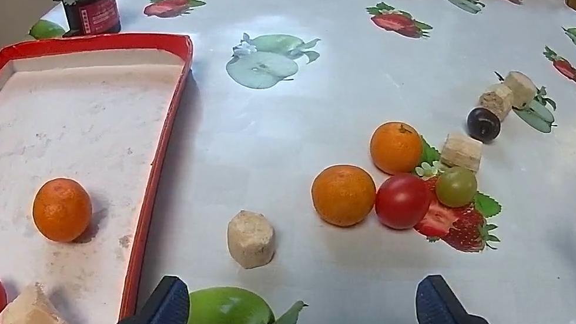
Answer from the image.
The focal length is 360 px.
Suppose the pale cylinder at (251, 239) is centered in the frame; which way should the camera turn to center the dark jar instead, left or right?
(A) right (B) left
(B)
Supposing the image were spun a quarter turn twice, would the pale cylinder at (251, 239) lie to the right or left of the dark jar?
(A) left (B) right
(A)
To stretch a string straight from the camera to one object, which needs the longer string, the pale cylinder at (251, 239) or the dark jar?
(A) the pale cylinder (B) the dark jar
(B)
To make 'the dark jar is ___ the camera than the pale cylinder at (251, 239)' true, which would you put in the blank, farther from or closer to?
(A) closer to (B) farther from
(B)
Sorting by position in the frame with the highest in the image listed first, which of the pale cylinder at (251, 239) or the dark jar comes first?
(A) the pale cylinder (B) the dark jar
(B)
